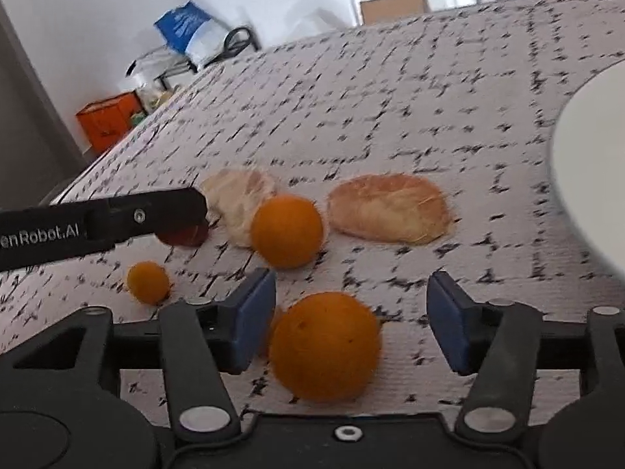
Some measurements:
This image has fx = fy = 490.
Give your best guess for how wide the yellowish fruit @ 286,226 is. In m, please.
0.037
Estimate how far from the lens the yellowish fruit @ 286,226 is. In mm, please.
231
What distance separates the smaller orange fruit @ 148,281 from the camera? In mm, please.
247
